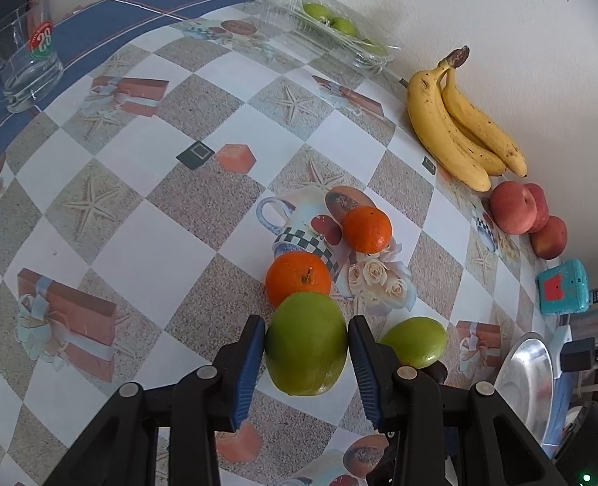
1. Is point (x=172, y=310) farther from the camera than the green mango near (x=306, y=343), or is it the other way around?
Point (x=172, y=310) sits farther back.
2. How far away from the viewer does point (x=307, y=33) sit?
It's 12.0 in away.
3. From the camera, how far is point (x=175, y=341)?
That's 5.6 in.
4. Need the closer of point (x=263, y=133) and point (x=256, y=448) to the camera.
Going with point (x=256, y=448).
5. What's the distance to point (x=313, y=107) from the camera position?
Depth: 9.5 in.
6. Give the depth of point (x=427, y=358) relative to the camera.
Looks like 6.4 in.
